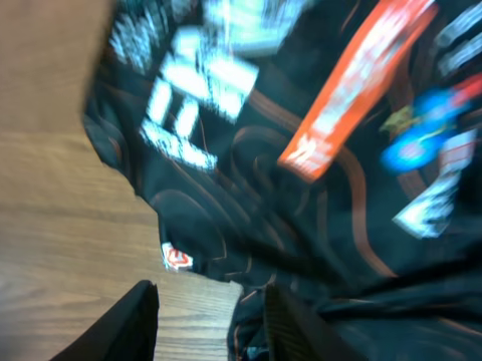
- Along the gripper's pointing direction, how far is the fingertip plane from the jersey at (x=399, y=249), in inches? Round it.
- Something like 4 inches.
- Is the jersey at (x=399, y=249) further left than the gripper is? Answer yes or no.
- no
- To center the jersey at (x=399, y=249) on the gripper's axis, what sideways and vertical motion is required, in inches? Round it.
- Move 5 inches right and 2 inches down.
